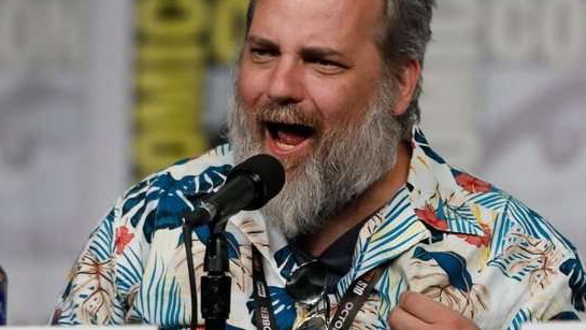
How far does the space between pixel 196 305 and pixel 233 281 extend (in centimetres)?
87

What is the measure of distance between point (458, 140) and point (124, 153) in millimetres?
1058

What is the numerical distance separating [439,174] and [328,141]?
0.35 m

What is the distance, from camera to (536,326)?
391cm

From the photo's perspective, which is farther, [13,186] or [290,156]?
[13,186]

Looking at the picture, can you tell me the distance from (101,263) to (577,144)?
9.81 feet

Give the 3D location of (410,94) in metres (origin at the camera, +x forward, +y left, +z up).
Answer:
(6.05, -0.24, 0.15)

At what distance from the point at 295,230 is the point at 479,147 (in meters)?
2.97

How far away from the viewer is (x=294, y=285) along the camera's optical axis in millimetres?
5480

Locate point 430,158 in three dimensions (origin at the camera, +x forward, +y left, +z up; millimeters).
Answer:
(5988, -283, 13)

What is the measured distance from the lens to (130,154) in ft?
29.3

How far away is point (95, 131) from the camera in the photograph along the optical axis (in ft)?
29.5

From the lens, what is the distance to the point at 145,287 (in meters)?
5.62

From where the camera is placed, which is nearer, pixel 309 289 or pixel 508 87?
pixel 309 289

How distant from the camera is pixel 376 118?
5.80 metres

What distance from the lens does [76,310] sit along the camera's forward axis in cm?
572

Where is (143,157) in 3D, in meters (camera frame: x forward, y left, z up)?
(8.96, 0.46, 0.02)

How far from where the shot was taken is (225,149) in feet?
20.3

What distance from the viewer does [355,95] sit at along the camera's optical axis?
5684 millimetres

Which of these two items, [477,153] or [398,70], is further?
[477,153]

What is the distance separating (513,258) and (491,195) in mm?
345
